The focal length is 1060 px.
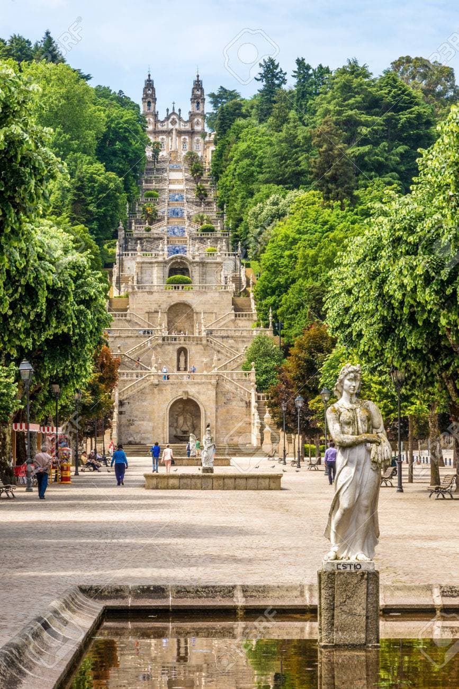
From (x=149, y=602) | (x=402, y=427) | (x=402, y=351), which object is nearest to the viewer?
(x=149, y=602)

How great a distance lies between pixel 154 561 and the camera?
14.4 meters

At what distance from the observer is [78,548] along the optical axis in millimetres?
16234

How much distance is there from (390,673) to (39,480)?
2123 centimetres

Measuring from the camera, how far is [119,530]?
1955cm

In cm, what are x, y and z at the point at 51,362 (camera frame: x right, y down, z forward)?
(-592, 61, 3500)

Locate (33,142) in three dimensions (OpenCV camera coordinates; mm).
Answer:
(-3272, -3355, 17578)

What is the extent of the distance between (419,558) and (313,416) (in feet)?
144

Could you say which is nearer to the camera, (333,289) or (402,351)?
(402,351)

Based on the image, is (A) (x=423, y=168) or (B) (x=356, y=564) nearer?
(B) (x=356, y=564)

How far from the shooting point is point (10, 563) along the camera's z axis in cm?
1426

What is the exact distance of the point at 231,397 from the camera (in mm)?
77812

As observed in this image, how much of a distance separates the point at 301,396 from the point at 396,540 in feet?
143

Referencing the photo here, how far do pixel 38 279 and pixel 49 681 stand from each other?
1854 cm

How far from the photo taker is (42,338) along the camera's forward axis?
31.5 metres

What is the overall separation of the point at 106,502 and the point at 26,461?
31.1ft

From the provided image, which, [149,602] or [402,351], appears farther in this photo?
[402,351]

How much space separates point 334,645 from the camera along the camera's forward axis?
366 inches

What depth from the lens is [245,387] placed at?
7800 centimetres

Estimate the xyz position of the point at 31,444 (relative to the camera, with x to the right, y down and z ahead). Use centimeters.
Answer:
(-760, 385, 4050)

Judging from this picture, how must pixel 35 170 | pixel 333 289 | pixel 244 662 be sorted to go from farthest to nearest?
1. pixel 333 289
2. pixel 35 170
3. pixel 244 662

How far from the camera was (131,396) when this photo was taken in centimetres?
7644

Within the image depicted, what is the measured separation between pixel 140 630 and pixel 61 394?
92.6 feet
